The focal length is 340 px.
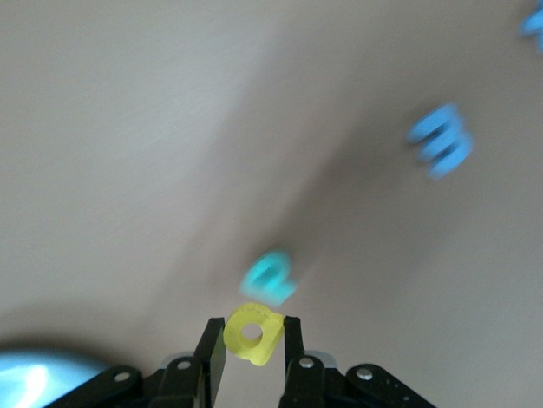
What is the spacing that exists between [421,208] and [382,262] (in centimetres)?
4.5

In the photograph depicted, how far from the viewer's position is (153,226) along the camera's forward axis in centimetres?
22.0

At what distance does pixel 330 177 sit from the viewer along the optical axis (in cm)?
21.5

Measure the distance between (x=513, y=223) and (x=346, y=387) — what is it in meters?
0.190

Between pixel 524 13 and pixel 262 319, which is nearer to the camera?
pixel 262 319

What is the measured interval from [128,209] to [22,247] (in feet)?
0.251

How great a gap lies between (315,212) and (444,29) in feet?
0.432

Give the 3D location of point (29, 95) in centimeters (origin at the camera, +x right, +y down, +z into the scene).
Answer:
(-14.2, -6.4, 19.8)

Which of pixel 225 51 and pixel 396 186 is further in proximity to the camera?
pixel 396 186

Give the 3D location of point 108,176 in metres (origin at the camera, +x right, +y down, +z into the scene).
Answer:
(-0.102, -0.017, 0.211)

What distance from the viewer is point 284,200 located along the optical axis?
218mm

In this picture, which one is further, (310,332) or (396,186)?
(310,332)

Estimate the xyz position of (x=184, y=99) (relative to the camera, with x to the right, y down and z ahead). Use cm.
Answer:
(-5.2, -6.2, 20.1)

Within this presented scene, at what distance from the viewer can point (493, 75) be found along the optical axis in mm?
202

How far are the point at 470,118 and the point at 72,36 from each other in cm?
24.1

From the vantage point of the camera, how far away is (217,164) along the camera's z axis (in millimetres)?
211

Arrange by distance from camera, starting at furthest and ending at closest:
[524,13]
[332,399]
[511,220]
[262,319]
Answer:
[511,220]
[524,13]
[262,319]
[332,399]

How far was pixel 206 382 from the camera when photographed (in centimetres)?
12.4

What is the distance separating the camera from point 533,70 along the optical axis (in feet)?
0.664

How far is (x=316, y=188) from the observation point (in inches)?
8.53

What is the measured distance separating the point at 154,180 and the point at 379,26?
0.162 m

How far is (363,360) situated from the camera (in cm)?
25.0

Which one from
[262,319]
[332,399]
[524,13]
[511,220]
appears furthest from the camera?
[511,220]
